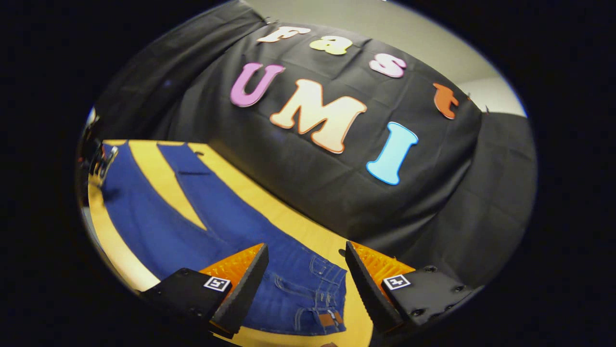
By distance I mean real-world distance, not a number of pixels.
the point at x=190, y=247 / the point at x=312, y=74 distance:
83.1cm
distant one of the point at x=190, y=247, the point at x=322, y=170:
the point at x=322, y=170
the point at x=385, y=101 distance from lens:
55.8cm
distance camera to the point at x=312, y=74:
56.3cm
